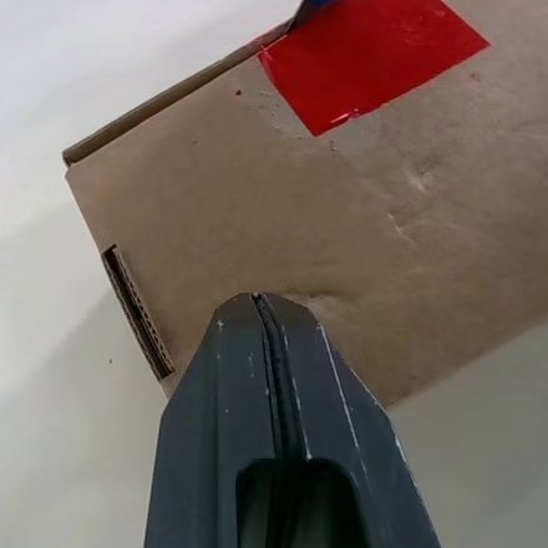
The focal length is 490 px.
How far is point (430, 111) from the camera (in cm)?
11.1
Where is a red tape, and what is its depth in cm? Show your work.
Location: (371, 45)
Endpoints: (283, 95), (443, 2)
Apparent span = √((443 − 283)² + (95 − 2)²) = 185 px
True span ≈ 4.7 cm
Depth = focal length × true span / apparent span = 490 × 4.7 / 185 = 12.4 cm
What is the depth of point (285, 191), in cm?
11.2
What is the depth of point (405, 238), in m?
0.10
